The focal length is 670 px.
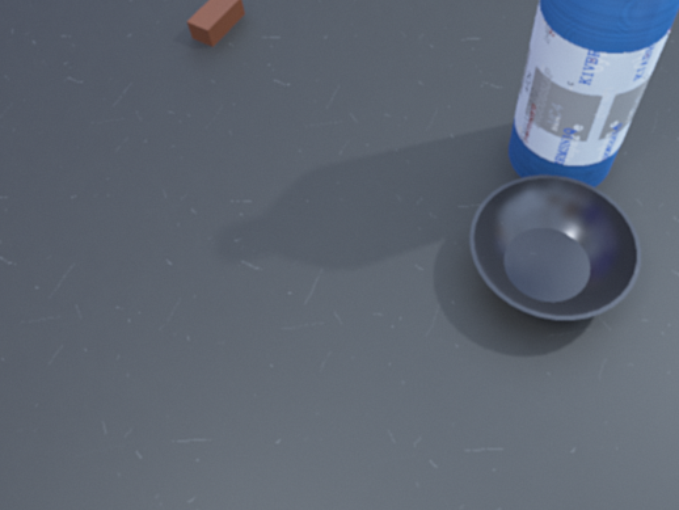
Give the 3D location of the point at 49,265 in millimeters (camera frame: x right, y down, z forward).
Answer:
(-229, 8, 551)

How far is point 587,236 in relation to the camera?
0.516 m

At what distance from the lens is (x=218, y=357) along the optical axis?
500 mm

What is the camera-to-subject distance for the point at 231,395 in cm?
48.4

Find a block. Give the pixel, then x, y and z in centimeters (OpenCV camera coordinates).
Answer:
[216, 17], at (-11.9, -23.1, 65.7)

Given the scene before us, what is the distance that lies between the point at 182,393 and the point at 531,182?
0.998ft

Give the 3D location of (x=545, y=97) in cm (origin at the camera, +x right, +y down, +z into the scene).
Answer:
(14.8, -11.3, 47.2)

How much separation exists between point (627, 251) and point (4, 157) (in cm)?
52.9

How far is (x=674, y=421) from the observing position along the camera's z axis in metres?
0.449

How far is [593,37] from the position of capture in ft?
1.340

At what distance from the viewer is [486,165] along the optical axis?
0.569 meters

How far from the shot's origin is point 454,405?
0.467 m

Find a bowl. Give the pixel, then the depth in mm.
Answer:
(555, 248), 518 mm

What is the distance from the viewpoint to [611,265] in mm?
496
